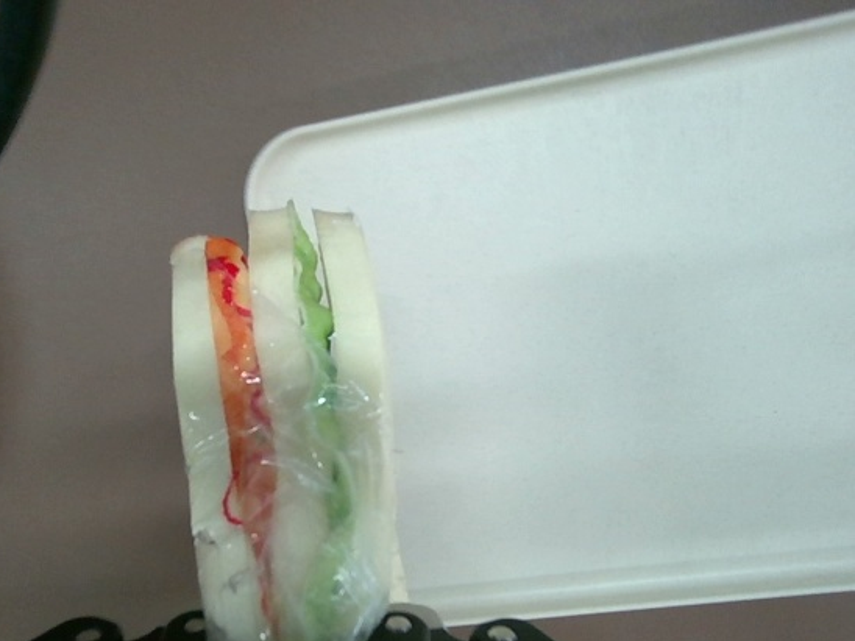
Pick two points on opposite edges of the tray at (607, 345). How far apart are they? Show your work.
Actual size ~ 27.5 cm
Edges: (547, 77), (594, 611)
Apparent size = sqrt((594 - 547)**2 + (611 - 77)**2) = 536 px
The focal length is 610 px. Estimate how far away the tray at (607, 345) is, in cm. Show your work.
Depth = focal length * actual size / apparent size = 610 * 27.5 / 536 = 31.3 cm
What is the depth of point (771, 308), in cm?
29.0
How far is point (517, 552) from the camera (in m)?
0.327
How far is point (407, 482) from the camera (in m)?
0.326
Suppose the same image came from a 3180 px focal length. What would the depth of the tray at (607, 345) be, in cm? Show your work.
Depth = focal length * actual size / apparent size = 3180 * 27.5 / 536 = 163.2 cm
